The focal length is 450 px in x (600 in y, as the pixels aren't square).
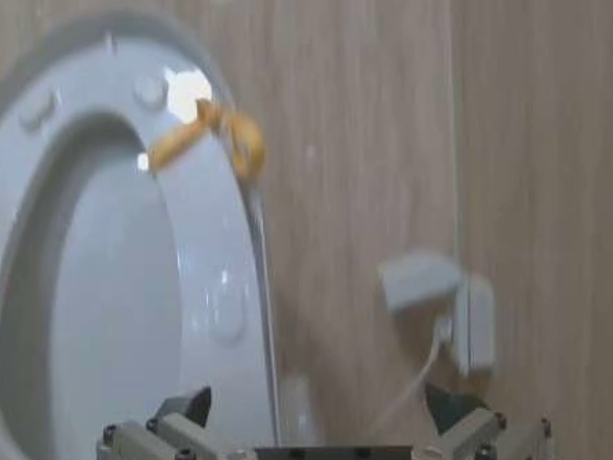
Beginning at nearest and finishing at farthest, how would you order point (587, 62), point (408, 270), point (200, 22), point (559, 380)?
point (587, 62), point (559, 380), point (408, 270), point (200, 22)

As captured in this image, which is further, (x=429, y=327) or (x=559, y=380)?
(x=429, y=327)

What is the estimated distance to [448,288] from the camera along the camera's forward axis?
0.631 m

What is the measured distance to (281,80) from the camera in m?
0.757

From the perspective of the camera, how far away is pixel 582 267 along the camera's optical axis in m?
0.429

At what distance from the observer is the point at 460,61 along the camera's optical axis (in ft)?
2.358

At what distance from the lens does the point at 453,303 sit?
64.2cm

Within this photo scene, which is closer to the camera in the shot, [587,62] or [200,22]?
[587,62]

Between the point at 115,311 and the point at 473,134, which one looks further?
the point at 473,134

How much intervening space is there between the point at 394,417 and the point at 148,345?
470mm

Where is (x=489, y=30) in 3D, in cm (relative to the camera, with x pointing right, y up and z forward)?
(24.2, 19.7, 60.7)

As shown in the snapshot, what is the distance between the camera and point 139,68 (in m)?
0.477

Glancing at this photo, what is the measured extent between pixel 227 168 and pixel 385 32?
42.3cm

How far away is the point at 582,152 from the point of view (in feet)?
1.390

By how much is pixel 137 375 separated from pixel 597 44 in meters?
0.504

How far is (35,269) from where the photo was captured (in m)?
0.472

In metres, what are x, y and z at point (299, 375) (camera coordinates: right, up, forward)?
(-0.013, -0.190, 0.778)

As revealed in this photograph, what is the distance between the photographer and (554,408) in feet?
1.595

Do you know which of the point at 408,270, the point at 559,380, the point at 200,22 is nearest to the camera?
the point at 559,380

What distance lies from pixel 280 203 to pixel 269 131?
9.1cm

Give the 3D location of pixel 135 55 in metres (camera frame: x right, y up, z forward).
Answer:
(-0.182, 0.138, 0.482)

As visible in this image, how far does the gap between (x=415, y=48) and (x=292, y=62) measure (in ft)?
0.665

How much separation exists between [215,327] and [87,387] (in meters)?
0.183
